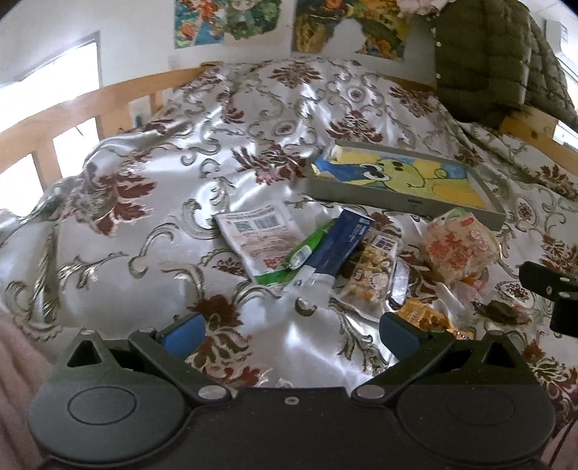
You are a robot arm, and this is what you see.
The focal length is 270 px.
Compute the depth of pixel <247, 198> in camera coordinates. 0.371 metres.
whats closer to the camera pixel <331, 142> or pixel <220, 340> Pixel <220, 340>.
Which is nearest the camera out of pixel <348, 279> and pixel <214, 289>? Pixel <214, 289>.
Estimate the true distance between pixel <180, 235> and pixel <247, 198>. 0.125 metres.
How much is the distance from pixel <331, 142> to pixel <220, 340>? 0.513 metres.
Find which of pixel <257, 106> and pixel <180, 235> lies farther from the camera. Pixel <257, 106>.
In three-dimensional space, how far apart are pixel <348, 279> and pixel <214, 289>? 0.129 metres.
